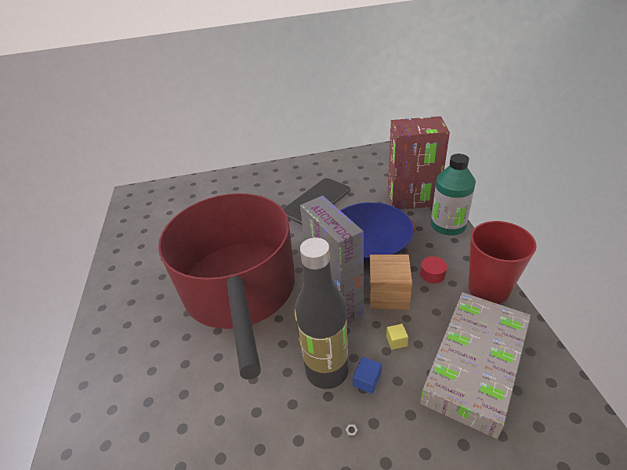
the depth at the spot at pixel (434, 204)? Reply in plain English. It's about 762mm away.
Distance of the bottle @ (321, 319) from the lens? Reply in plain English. Roughly 471mm from the viewpoint.
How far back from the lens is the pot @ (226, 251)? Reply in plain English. About 781mm.
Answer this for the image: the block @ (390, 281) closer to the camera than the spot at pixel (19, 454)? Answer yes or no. Yes.
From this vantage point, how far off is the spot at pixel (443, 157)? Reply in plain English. The camera is 764mm from the spot at pixel (443, 157).
